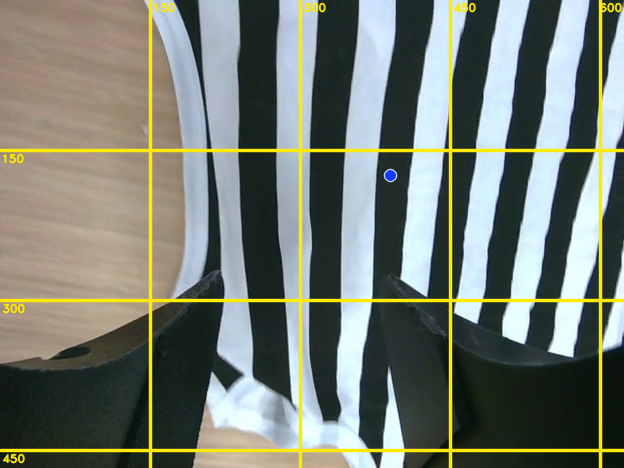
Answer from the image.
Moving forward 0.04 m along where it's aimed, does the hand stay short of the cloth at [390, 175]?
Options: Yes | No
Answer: Yes
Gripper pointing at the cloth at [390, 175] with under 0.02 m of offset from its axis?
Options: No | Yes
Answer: No
